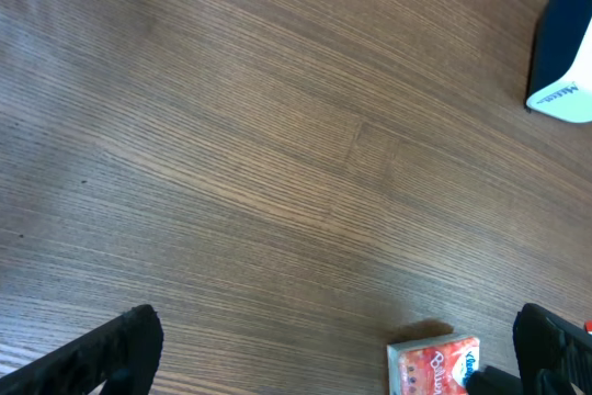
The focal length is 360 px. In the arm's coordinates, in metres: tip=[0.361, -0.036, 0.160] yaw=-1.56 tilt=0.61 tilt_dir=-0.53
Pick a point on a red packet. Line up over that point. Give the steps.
Red packet: at (432, 363)
Spot straight below the gripper: (257, 257)
Offset right in the picture ≈ 0.128 m
Offset up in the picture ≈ -0.081 m
Picture right, in the arm's axes = (cos(yaw), sin(yaw)) = (cos(-1.56), sin(-1.56)) = (0.011, -1.000)
Picture up, in the arm's axes = (-sin(yaw), cos(yaw)) = (1.000, 0.011)
Move = offset right · picture right + offset up · picture up = 0.128 · (0.011, -1.000) + (-0.081) · (1.000, 0.011) = (-0.080, -0.129) m
New position = tip + move = (0.361, -0.036) + (-0.080, -0.129) = (0.281, -0.165) m
Distance to move = √((-0.080)² + (-0.129)²) = 0.152 m
Lined up to begin with (within 0.02 m)? 0.152 ≥ 0.02, so no
